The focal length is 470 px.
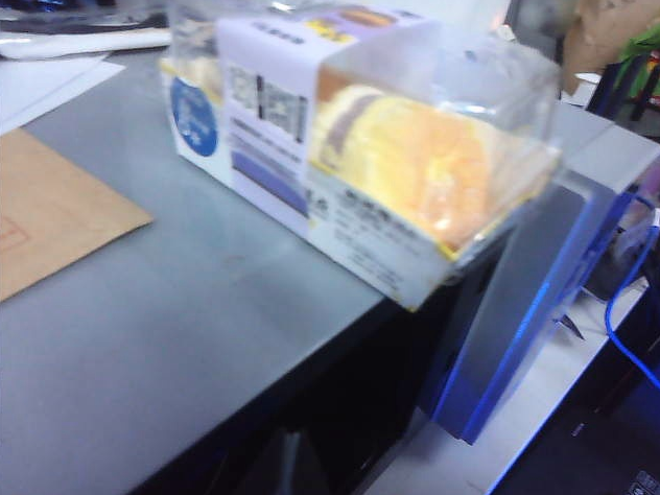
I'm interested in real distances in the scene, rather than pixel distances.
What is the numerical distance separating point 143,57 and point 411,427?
0.304m

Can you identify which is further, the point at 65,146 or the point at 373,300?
the point at 65,146

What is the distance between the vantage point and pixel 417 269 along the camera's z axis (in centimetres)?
13.3

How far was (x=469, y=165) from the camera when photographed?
14.2 centimetres

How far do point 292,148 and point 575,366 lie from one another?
44.5 cm

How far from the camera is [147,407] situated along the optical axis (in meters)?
0.117

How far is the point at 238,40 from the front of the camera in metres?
0.135

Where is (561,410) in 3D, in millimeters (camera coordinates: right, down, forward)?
(342, 242, 700)

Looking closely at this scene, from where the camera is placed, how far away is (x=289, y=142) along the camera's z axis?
0.143 m

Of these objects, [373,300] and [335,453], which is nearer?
[373,300]

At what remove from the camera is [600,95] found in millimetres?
490

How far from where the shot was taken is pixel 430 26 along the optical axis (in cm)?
15.1

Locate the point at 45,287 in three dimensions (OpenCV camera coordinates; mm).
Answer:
(-82, 12, 140)

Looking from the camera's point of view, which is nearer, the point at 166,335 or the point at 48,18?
the point at 166,335

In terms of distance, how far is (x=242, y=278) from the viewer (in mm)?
151

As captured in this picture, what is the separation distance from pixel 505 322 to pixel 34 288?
245 mm

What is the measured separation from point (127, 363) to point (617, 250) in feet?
1.832

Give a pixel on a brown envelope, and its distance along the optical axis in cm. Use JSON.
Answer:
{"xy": [48, 215], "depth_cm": 16.1}
